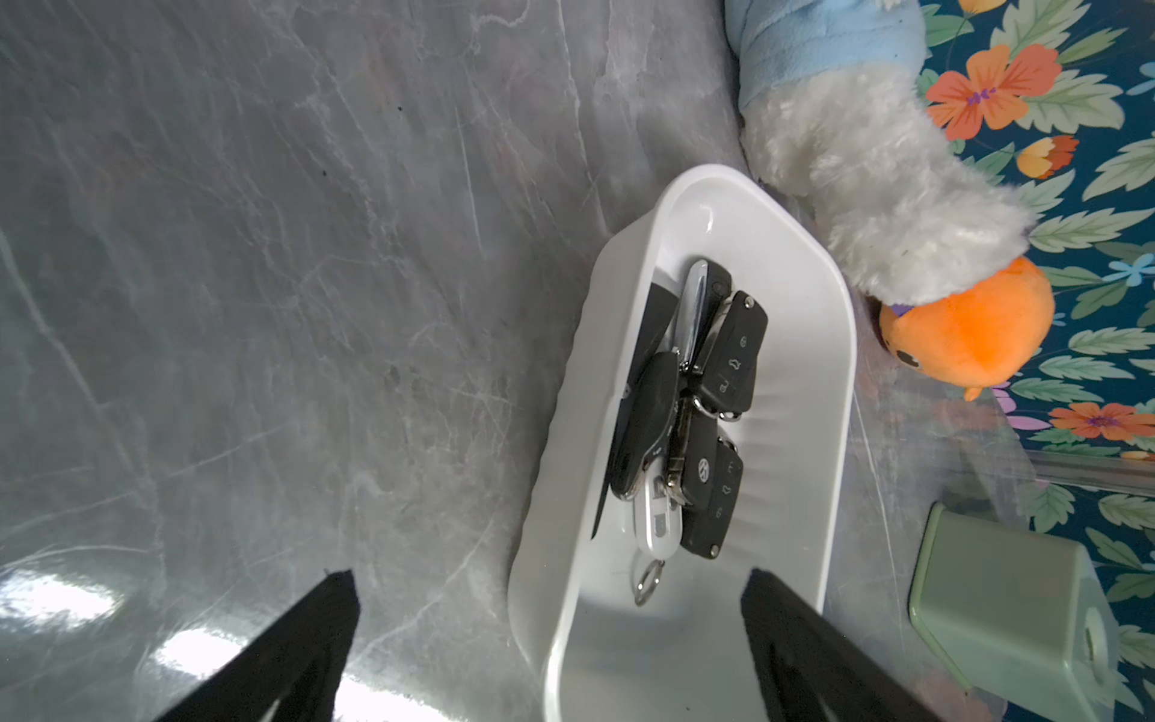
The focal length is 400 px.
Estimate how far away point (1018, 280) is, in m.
0.302
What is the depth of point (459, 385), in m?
0.188
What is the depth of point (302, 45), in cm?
16.1
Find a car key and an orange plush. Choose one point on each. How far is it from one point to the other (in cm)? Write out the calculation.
Car key: pixel (704, 522), depth ~ 23.7 cm
Orange plush: pixel (968, 339), depth ~ 31.2 cm
Difference across the image ~ 25.6 cm
Depth difference = 31.2 - 23.7 = 7.5 cm
Distance = sqrt(difference across the image**2 + depth difference**2) = sqrt(25.6**2 + 7.5**2) = 26.7 cm
